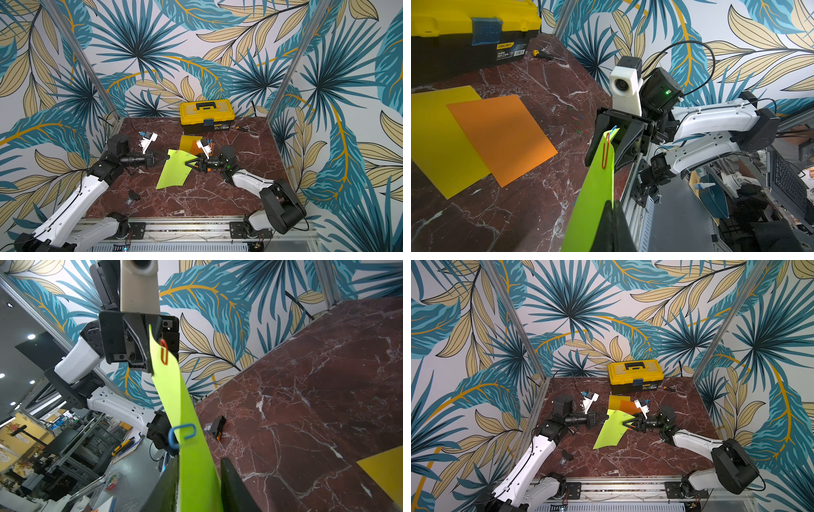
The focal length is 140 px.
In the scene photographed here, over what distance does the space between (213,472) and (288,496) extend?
25.0cm

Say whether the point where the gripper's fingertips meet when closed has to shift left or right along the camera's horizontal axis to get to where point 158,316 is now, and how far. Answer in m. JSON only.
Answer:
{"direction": "left", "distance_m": 0.050}

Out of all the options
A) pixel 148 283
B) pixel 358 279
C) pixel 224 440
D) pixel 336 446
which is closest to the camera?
pixel 148 283

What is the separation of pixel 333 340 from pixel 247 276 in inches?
14.60

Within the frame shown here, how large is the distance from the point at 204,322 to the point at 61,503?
1.102 metres

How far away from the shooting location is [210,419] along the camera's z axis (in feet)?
1.731

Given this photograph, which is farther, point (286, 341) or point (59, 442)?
point (59, 442)

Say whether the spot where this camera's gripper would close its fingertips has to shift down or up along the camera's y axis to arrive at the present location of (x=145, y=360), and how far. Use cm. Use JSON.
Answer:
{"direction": "up", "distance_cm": 7.2}

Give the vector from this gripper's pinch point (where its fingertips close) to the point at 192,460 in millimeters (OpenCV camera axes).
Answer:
(-4, -13, -21)

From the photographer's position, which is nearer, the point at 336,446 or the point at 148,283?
the point at 148,283

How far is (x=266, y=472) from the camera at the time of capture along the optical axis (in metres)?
0.287

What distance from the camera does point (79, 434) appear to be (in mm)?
1871

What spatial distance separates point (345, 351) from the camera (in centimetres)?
36.9

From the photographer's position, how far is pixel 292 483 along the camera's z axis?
24.9cm

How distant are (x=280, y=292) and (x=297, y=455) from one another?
1.943 ft

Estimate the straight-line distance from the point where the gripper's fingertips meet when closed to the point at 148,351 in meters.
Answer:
0.101

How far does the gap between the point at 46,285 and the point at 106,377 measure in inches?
15.41

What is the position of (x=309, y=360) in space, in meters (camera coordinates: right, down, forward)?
(0.336, -0.068, 0.426)

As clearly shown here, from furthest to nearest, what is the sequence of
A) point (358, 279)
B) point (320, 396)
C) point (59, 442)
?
point (59, 442), point (358, 279), point (320, 396)

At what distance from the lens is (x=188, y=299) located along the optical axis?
0.586m

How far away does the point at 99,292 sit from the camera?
0.235 metres

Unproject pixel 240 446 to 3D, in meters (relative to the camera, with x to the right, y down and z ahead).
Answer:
(0.112, 0.150, 0.367)

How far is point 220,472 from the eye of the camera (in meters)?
0.351

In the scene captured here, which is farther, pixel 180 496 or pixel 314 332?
pixel 314 332

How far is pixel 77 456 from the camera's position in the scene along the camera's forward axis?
1896mm

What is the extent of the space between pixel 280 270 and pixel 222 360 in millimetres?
394

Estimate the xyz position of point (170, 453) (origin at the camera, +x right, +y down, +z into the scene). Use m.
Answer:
(-0.089, 0.206, 0.453)
